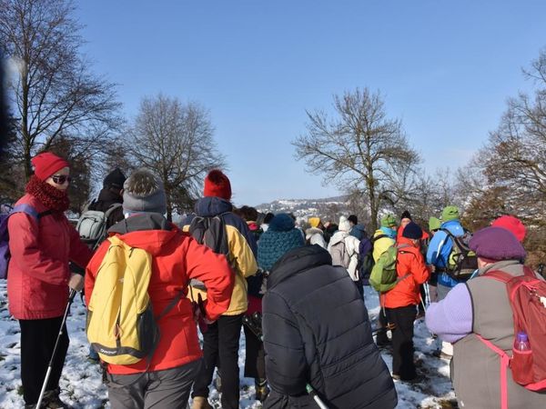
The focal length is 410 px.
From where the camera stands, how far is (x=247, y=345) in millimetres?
4285

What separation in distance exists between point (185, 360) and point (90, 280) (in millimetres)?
736

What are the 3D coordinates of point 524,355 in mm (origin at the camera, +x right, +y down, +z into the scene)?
(1367, 823, 2211)

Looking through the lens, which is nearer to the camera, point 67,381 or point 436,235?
point 67,381

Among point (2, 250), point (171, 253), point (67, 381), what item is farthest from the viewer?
point (67, 381)

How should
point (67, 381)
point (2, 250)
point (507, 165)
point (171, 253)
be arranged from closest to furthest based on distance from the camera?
point (171, 253), point (2, 250), point (67, 381), point (507, 165)

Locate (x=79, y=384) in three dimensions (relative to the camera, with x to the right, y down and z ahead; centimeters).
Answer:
(-201, 186, 422)

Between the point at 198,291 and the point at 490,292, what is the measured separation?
241 cm

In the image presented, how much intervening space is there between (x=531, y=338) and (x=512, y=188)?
25.9 m

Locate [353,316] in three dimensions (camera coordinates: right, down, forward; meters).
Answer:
(0.43, 0.60, 2.16)

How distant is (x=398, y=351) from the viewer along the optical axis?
5027mm

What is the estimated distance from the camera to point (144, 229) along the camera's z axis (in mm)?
2311

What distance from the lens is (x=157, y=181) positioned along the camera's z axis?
259 cm

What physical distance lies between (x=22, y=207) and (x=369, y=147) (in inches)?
995

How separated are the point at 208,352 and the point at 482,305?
8.06 ft

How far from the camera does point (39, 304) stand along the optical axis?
3.29 metres

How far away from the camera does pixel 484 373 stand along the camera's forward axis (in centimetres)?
242

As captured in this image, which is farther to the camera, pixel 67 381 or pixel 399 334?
pixel 399 334

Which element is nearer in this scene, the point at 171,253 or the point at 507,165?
the point at 171,253

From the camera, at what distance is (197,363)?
7.97 ft

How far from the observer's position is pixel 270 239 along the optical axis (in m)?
2.47

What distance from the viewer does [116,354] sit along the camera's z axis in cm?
211

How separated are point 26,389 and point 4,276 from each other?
3.10ft
